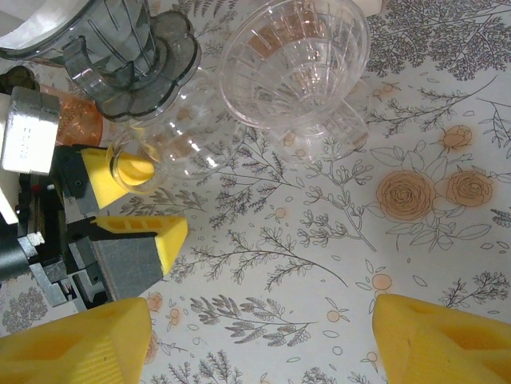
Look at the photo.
The approach depth from the fingertips to the paper coffee filter at (29, 22) is about 3.7 in.
The side of the gripper that the paper coffee filter at (29, 22) is on is the left.
In the wrist camera image, pointing straight at the paper coffee filter at (29, 22) requires the gripper to move up.
